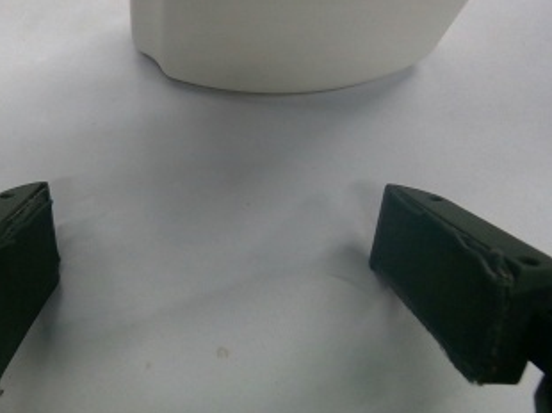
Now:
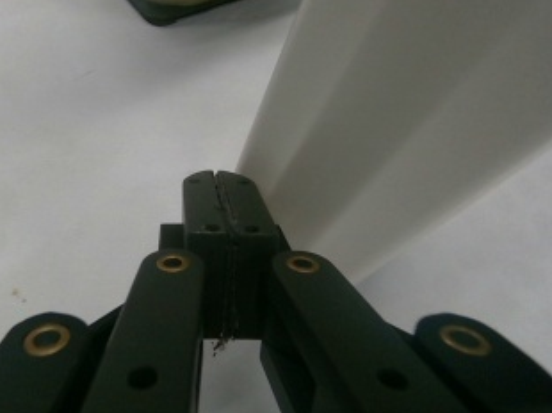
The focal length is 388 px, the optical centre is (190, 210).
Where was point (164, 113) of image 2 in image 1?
out of view
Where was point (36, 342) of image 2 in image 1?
on the gripper
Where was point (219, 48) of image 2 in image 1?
out of view
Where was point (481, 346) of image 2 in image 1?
on the gripper
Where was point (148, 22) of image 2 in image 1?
out of view
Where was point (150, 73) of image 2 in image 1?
out of view
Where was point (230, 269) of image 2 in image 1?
moved
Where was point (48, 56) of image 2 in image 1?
out of view
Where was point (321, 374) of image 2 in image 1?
on the gripper
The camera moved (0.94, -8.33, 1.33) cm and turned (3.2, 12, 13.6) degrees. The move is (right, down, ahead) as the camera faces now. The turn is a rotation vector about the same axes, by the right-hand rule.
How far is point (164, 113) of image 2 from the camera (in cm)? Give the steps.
Match in image 1: out of view, so can't triangulate
Depth ≈ 16.7 cm
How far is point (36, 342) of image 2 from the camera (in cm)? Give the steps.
Match in image 1: it moves with the camera, so can't triangulate
Depth ≈ 6.0 cm
